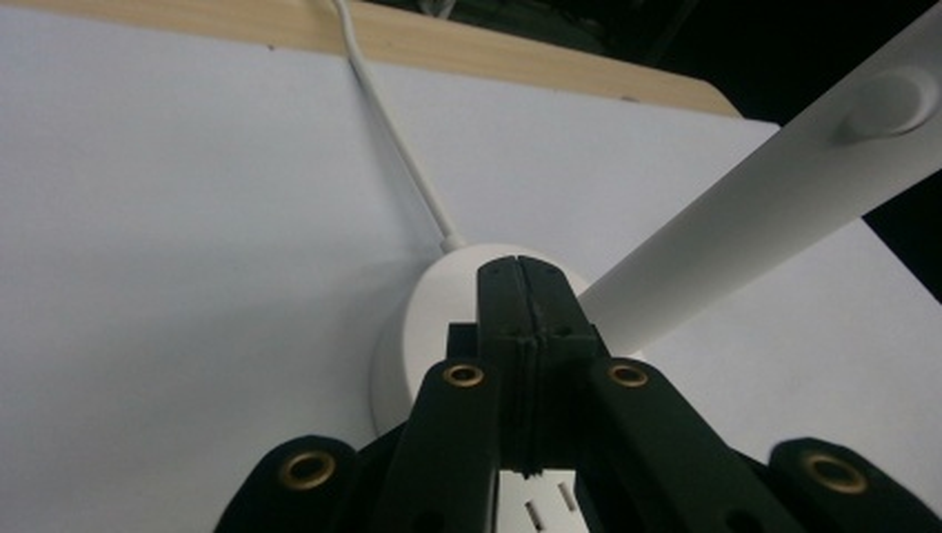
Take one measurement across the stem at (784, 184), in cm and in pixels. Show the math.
True size ≈ 2.1 cm
Opposite edges: (755, 149), (824, 233)
Apparent size = √((824 − 755)² + (233 − 149)²) = 109 px
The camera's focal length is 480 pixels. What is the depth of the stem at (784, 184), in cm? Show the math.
Distance = focal length × true size / apparent size = 480 × 2.1 / 109 = 9.2 cm
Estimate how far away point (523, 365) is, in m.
0.076
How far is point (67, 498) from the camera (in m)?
0.109
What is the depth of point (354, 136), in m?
0.220
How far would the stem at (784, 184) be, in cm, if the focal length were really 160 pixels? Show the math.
Distance = focal length × true size / apparent size = 160 × 2.1 / 109 = 3.1 cm
